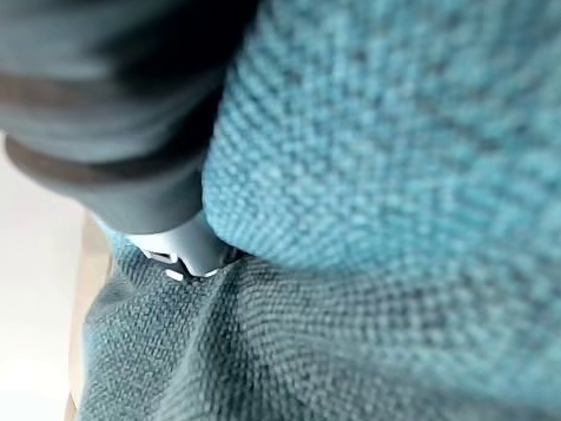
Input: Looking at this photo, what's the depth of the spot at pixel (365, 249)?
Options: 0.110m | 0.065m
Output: 0.065m
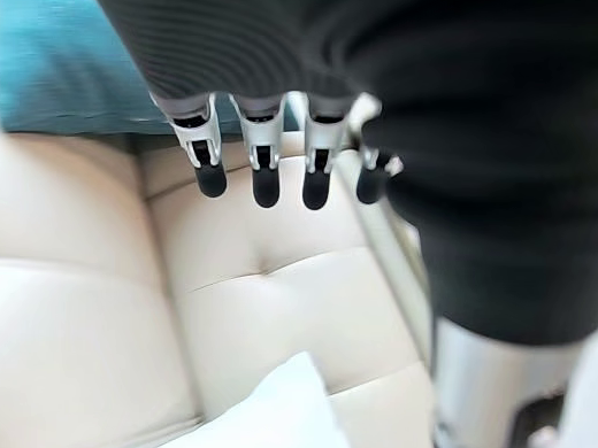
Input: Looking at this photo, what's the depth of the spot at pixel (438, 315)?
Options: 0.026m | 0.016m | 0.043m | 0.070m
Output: 0.070m
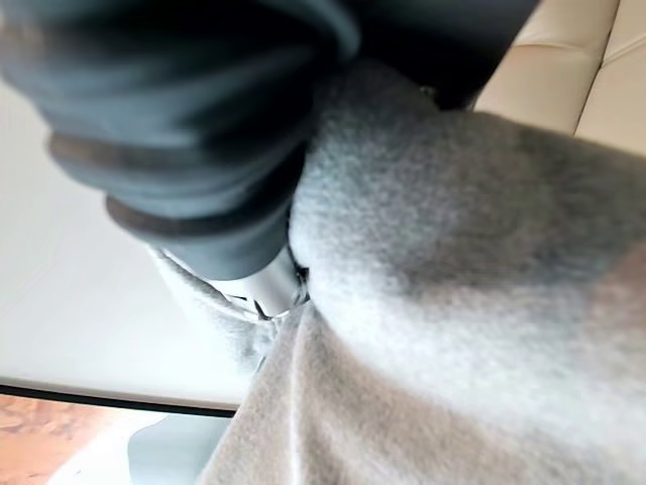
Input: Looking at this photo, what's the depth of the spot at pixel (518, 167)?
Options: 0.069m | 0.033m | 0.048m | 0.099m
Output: 0.069m
